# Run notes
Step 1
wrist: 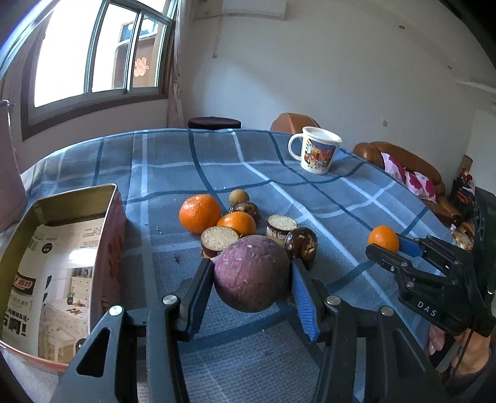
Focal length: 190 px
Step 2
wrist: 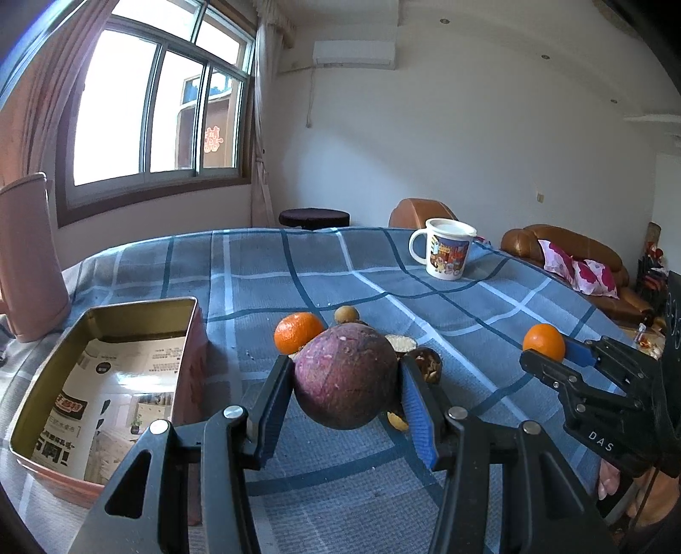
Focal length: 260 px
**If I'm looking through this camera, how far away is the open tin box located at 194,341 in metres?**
Around 0.188 m.

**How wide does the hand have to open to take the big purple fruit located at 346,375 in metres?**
Around 0.046 m.

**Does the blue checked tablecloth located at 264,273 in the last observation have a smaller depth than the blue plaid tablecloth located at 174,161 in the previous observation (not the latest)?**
No.

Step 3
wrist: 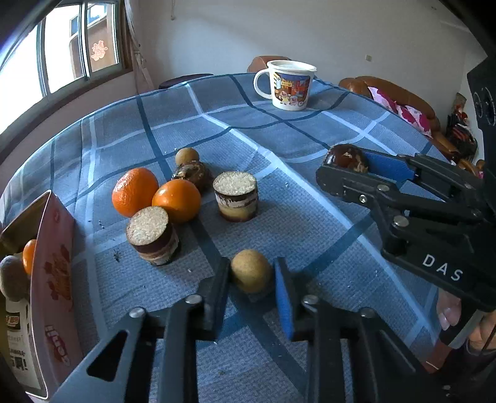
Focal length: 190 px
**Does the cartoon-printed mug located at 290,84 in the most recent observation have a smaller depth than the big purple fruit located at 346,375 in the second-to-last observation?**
No.

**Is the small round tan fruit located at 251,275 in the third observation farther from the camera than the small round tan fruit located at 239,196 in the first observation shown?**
No.

